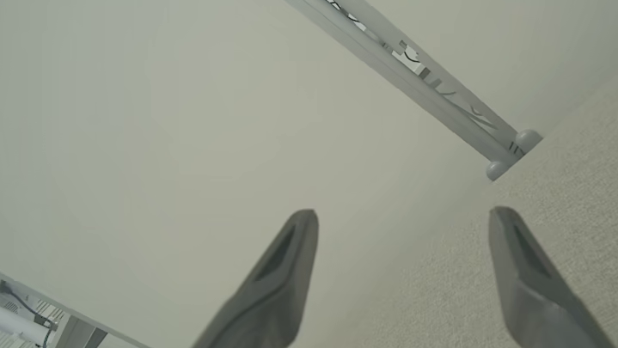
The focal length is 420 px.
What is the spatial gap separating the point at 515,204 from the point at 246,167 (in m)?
0.569

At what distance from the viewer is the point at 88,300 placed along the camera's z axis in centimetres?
114.7

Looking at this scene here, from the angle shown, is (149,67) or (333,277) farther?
(333,277)

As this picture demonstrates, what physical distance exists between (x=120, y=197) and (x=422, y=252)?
0.684 metres

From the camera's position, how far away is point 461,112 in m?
0.678

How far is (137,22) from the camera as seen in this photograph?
0.729 m

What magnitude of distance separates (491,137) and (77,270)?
960mm

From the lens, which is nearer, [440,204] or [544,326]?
[544,326]

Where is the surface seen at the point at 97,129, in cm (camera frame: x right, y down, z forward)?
(-38.0, -8.3, 86.3)

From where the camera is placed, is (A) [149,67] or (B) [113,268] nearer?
(A) [149,67]

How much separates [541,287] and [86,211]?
1035 millimetres

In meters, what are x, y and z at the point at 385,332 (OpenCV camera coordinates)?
(0.076, 0.159, 0.425)

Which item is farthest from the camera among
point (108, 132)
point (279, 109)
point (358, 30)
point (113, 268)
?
point (113, 268)

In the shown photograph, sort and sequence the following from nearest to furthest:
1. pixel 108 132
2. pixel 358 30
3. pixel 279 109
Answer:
pixel 358 30
pixel 279 109
pixel 108 132

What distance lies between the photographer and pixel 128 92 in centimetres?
80.4

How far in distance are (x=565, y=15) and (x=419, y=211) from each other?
0.428 m

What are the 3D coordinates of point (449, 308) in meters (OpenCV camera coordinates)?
(0.116, 0.112, 0.344)

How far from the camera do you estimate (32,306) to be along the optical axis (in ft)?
4.799

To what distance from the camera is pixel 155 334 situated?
3.845 ft

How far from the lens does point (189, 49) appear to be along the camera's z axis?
735 millimetres

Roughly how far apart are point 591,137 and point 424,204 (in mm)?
485

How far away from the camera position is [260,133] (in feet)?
2.598

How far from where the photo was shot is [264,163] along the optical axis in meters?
0.825
